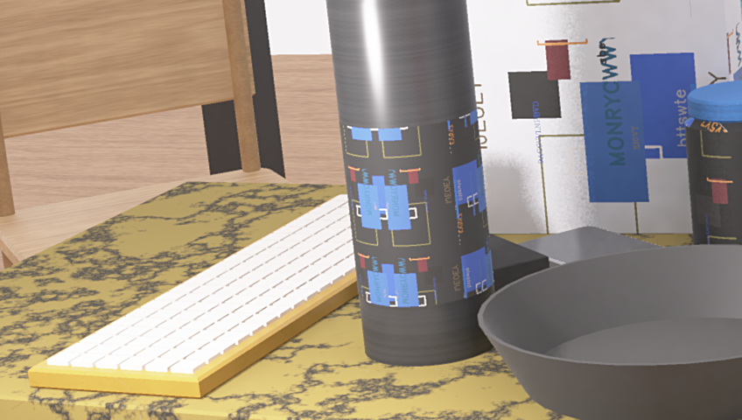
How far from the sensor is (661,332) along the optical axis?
144.1cm

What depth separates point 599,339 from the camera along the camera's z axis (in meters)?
1.442

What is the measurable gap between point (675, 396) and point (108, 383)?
0.383 m

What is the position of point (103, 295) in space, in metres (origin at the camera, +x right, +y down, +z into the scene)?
(-0.198, 0.063, 1.680)

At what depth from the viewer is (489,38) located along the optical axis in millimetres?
1689

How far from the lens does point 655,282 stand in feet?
4.833

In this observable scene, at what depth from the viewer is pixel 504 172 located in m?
1.713

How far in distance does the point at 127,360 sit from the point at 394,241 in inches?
7.54

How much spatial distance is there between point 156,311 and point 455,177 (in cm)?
26.5

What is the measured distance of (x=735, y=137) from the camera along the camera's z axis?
1557 mm

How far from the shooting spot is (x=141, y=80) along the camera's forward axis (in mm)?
3377

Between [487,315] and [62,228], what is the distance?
6.262 feet

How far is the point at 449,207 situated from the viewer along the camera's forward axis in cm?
141.8

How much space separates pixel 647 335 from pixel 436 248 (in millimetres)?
146

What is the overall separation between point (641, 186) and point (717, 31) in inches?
5.15

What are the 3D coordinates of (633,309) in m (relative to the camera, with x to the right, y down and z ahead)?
(0.169, 0.064, 1.468)

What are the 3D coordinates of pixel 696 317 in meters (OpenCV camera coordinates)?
(0.210, 0.069, 1.463)

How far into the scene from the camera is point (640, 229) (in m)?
1.686

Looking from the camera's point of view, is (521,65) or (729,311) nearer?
(729,311)

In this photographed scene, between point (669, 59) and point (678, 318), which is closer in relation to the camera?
point (678, 318)
